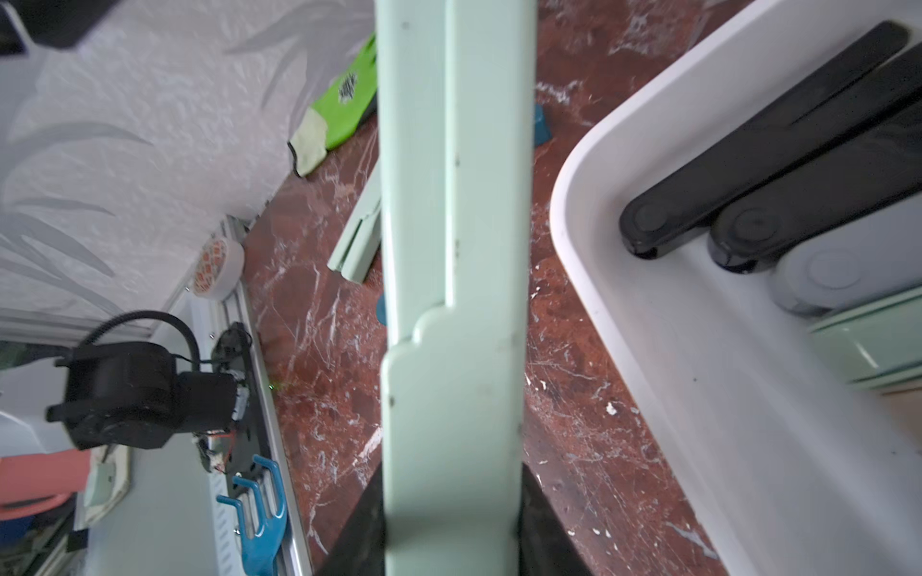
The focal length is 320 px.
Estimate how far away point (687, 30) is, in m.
0.23
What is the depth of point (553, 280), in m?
0.24
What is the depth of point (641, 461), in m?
0.18
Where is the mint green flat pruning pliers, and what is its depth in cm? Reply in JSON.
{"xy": [448, 248], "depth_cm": 6.3}
